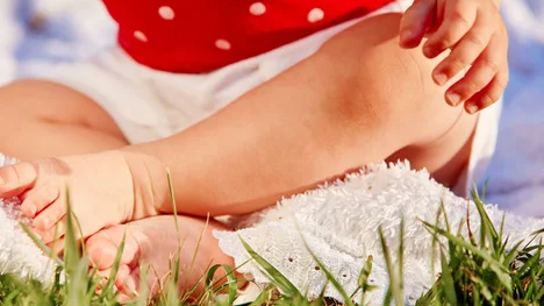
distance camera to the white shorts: 84.4 centimetres
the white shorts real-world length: 28.0 centimetres
